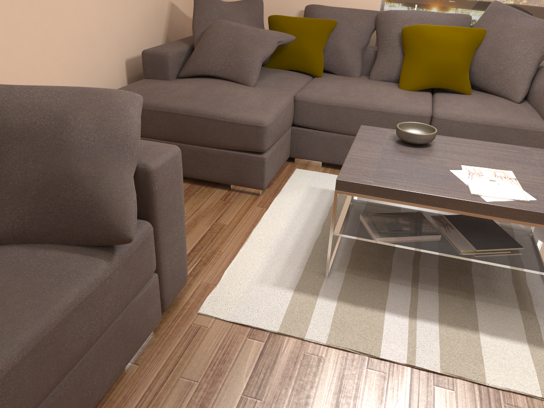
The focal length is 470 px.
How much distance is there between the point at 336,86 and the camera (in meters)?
3.66

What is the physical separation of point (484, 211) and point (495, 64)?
2011 millimetres

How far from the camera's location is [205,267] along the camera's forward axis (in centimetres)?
246

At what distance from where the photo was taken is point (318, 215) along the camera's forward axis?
2.99 metres

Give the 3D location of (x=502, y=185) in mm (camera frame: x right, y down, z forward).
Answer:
(1061, -87, 2165)

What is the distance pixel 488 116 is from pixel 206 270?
85.4 inches

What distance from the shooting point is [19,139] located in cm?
157

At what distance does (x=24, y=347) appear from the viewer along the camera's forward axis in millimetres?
1228

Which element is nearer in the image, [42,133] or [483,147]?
[42,133]

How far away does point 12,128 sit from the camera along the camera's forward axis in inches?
61.9

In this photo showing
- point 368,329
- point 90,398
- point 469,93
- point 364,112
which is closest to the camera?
point 90,398

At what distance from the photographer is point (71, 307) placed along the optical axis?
138cm

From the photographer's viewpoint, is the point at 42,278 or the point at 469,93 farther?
the point at 469,93

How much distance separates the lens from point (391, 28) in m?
3.89

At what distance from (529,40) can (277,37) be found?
1849mm

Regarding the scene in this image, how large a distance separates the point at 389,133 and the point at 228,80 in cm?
144

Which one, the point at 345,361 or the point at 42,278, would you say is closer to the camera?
the point at 42,278

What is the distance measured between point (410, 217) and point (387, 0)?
2.78 metres

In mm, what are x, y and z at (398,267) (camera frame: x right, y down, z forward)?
(676, 340, 2526)

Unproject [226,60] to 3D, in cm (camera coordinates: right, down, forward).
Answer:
(-35, -110, 359)

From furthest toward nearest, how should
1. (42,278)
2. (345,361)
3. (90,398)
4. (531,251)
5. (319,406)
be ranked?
(531,251) > (345,361) > (319,406) > (90,398) > (42,278)

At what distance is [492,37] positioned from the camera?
3.60m

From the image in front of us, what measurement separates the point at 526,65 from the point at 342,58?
142 centimetres
